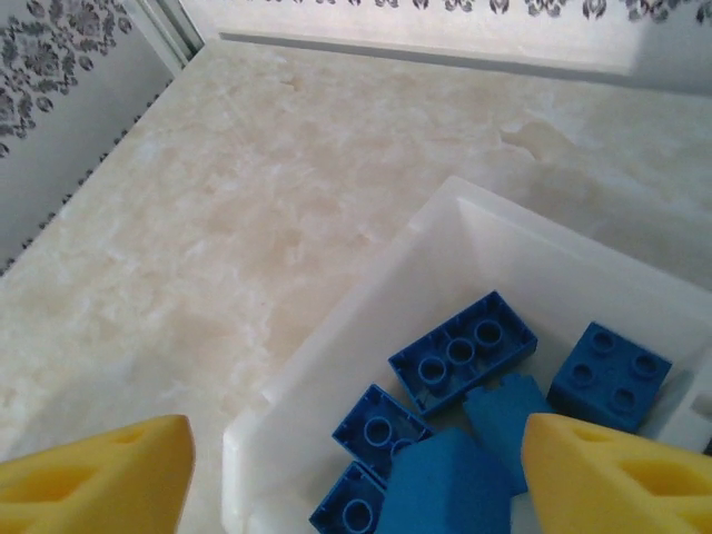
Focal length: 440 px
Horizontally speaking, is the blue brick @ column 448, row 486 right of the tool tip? Yes.
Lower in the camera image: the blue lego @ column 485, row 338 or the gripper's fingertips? The gripper's fingertips.
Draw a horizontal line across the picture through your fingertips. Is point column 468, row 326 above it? Yes.
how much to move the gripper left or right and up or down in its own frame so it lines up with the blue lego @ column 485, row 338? 2.5 inches right, 1.9 inches down.
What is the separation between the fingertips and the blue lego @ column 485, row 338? About 5.3 inches.
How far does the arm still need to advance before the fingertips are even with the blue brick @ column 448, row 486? About 1.2 inches.
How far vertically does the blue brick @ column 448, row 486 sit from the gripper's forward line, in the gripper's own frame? 2.2 inches down.
